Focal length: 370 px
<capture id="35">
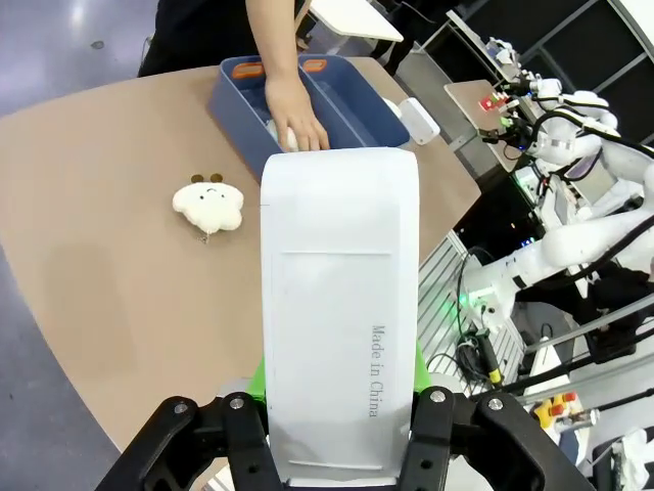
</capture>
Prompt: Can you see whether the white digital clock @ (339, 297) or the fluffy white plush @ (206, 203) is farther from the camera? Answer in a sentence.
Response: The fluffy white plush, it's more distant.

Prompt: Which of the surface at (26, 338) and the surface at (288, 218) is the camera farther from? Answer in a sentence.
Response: The surface at (26, 338) is further away.

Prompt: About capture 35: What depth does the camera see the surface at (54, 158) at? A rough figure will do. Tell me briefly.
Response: Estimated at 417 mm.

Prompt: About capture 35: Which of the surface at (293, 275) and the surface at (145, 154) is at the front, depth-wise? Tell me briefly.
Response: The surface at (293, 275).

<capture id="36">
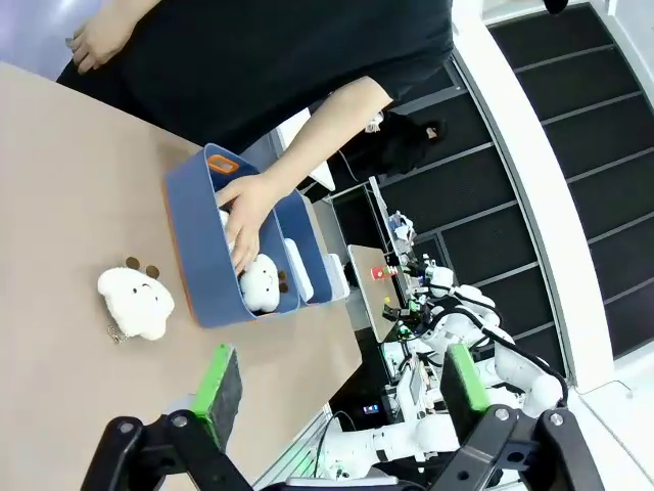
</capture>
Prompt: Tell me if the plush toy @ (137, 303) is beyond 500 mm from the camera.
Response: nope

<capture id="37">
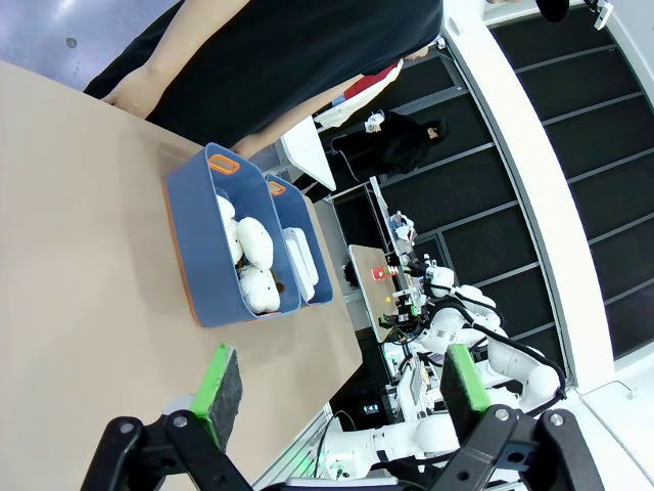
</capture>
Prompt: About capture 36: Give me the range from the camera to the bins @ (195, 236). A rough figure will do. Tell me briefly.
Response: Looks like 508 mm.

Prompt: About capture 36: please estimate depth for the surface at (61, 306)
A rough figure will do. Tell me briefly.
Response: Close to 311 mm.

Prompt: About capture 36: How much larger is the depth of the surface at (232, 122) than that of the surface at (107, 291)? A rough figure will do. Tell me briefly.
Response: Close to 328 mm.

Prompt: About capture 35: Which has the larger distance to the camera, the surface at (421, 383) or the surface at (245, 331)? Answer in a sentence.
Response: That would be the surface at (245, 331).

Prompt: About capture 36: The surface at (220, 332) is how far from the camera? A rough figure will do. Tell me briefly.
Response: About 557 mm.

